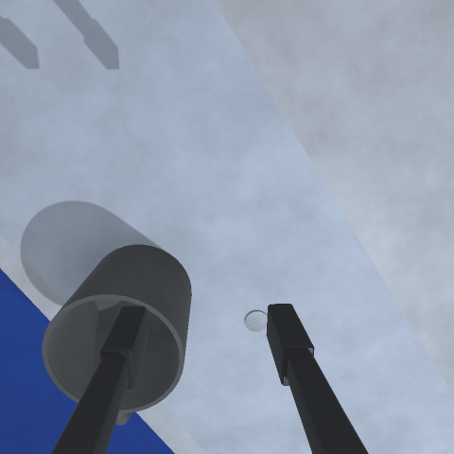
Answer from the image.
For the fingertips to be even with the coin at (256, 321), the arm must advance 171 mm.
Looking down the gripper's axis, the fingertips are behind the mug at (94, 320) by 157 mm.
For alignment with the coin at (256, 321), the direction of travel is right.
To point right at the spot at pixel (270, 411), I need to shift 62 mm to the right and 211 mm down.
Depth-wise, along the approach, the spot at pixel (270, 411) lies in front of the fingers by 175 mm.
Compared with the fingertips, the mug at (94, 320) sits off to the side by 93 mm to the left.
